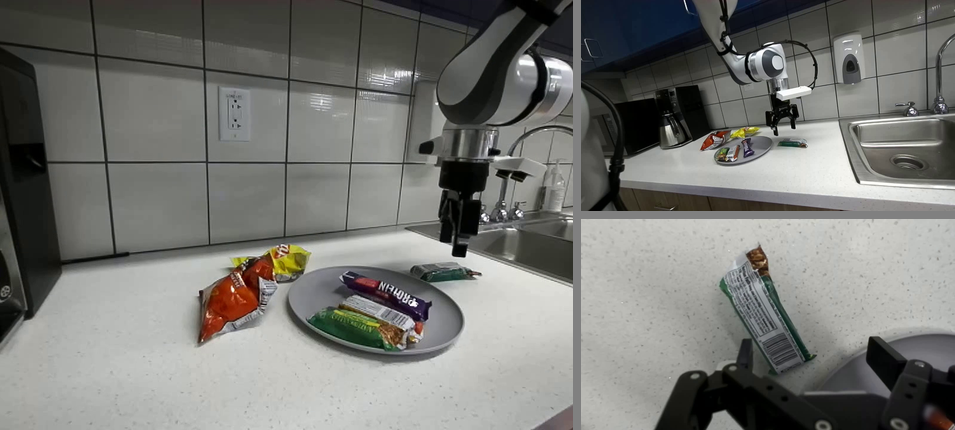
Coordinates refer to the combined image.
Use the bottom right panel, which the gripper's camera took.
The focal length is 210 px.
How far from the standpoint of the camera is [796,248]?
0.20 metres

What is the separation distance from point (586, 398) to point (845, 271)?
32.4 cm

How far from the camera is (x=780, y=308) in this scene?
20.5cm

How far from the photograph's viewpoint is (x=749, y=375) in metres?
0.10

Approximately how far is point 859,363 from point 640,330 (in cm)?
23.9

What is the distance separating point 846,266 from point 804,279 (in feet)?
0.14

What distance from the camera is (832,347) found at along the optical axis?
238mm

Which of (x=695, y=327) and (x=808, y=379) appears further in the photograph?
(x=808, y=379)

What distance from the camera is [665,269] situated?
0.667 feet

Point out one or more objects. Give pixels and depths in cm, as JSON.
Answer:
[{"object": "plate", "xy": [926, 350], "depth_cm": 23.8}, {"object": "green-wrapped snack bar", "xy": [765, 315], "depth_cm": 19.7}]

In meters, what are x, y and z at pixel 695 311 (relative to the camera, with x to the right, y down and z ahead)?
(-0.076, -0.011, 0.218)

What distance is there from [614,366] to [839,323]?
0.25 m

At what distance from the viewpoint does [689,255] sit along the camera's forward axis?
0.20 m

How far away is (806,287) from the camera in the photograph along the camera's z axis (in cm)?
21.4

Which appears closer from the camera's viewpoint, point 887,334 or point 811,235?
point 811,235

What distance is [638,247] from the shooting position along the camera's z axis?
196 millimetres

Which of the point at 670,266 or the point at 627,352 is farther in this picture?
the point at 627,352

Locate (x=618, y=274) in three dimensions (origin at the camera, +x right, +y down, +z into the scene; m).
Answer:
(-0.145, -0.045, 0.204)
